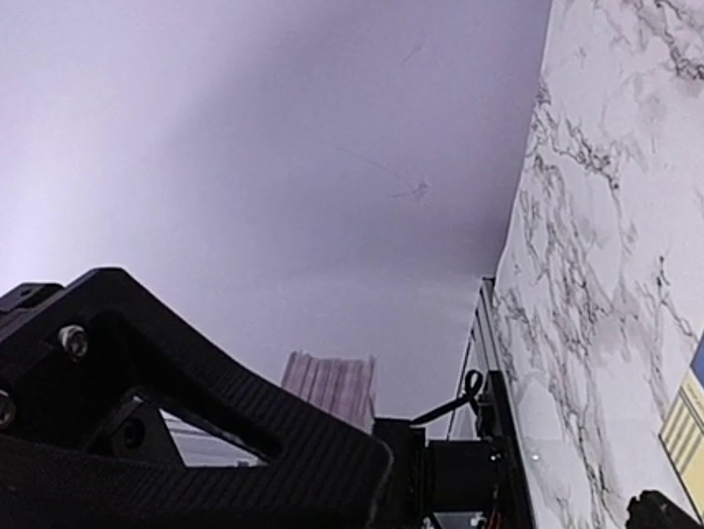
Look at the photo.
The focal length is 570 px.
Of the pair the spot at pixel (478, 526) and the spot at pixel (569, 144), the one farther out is the spot at pixel (478, 526).
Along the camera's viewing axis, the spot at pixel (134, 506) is 6.8 centimetres out.
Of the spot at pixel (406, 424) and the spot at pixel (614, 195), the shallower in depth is the spot at pixel (614, 195).
